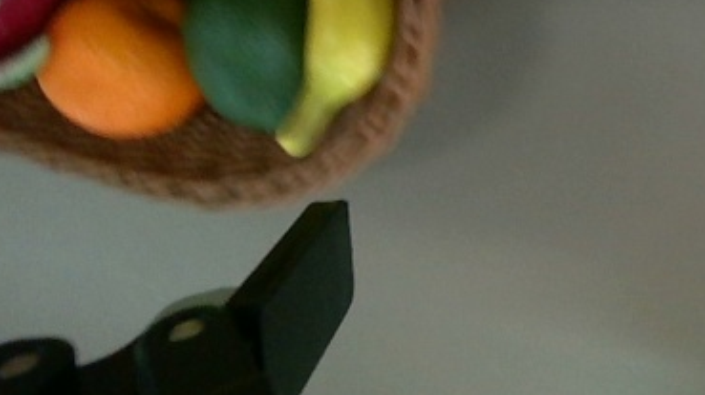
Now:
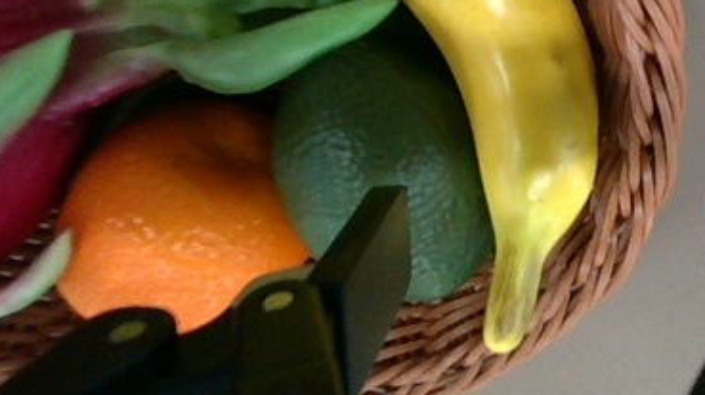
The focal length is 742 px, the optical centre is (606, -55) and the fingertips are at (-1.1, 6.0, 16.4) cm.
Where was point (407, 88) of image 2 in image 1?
out of view
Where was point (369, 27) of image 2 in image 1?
out of view
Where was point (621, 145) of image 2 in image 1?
[395, 46]
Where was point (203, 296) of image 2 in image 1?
[125, 101]
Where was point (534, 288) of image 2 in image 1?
[325, 124]
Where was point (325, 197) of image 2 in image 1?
[210, 48]
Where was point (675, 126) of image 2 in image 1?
[427, 38]
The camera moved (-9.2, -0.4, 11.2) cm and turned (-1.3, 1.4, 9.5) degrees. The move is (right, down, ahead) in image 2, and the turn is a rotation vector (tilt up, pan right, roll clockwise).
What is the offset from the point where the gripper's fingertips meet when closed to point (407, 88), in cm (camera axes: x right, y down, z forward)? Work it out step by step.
Match in image 1: out of view, so can't triangulate
Depth ≈ 20.2 cm
Right of the camera = (x − centre x) × depth ÷ focal length = (407 − 606) × 20.2 ÷ 742 = -5.4 cm
Down from the camera = (y − centre y) × depth ÷ focal length = (88 − (-55)) × 20.2 ÷ 742 = 3.9 cm
From the fingertips = (right, down, depth) − fingertips = (-5.4, 3.9, 20.2) − (-1.1, 6.0, 16.4) = (-4.3, -2.1, 3.8) cm
Between the fingers? no
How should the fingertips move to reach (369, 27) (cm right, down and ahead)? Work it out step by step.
Match in image 1: out of view, so can't triangulate
Depth ≈ 20.0 cm
Right of the camera = (x − centre x) × depth ÷ focal length = (369 − 606) × 20.0 ÷ 742 = -6.4 cm
Down from the camera = (y − centre y) × depth ÷ focal length = (27 − (-55)) × 20.0 ÷ 742 = 2.2 cm
From the fingertips = (right, down, depth) − fingertips = (-6.4, 2.2, 20.0) − (-1.1, 6.0, 16.4) = (-5.3, -3.8, 3.6) cm
Between the fingers? no
